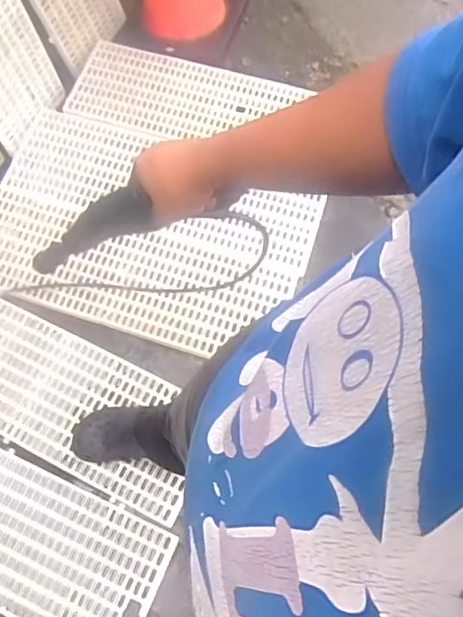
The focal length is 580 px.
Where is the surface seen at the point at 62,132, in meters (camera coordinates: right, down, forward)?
(-0.526, -0.540, 1.753)

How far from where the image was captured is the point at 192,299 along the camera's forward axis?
1531mm

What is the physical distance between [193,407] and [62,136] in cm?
136.6

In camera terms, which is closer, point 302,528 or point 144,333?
point 302,528

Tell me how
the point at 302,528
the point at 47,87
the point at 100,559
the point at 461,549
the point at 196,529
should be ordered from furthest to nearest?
the point at 47,87 > the point at 100,559 > the point at 196,529 > the point at 302,528 > the point at 461,549

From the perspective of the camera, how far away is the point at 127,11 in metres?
2.055

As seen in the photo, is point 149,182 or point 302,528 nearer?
point 302,528

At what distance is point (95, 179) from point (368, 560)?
162.8 cm

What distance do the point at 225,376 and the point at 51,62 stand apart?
1.689 meters

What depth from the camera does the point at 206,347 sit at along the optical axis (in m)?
1.505

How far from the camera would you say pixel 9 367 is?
1.423 m

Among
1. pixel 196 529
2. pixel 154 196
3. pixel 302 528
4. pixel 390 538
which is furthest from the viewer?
pixel 154 196

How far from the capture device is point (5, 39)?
1.616 metres

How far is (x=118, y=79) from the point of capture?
6.081ft

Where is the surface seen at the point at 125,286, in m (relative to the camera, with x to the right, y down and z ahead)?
(-0.291, -0.059, 1.542)

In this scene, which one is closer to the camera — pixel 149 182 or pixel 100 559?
pixel 149 182

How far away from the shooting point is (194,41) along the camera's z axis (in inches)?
80.00

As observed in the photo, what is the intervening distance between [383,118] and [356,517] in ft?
1.028

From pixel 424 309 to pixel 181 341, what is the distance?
1329mm

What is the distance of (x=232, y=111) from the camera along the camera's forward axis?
6.115ft

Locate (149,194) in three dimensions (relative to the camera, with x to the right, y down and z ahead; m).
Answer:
(-0.086, -0.118, 0.595)

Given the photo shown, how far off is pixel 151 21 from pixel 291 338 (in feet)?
6.543

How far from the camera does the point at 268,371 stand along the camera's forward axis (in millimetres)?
306
